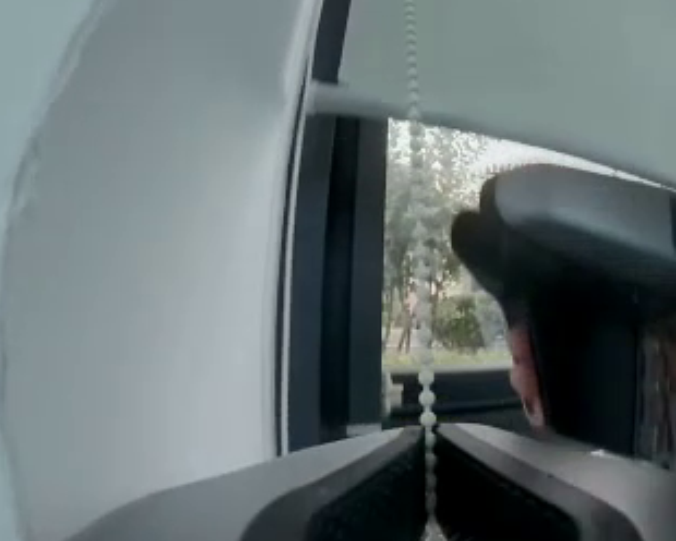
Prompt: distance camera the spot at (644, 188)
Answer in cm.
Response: About 6.8 cm from the camera.

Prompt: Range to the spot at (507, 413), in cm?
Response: That's 29.5 cm.

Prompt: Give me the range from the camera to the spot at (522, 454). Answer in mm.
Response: About 75 mm.

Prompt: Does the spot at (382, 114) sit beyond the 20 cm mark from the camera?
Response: Yes.

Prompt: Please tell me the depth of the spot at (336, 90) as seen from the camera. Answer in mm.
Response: It's roughly 238 mm from the lens.

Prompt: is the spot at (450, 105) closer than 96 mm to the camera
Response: No.

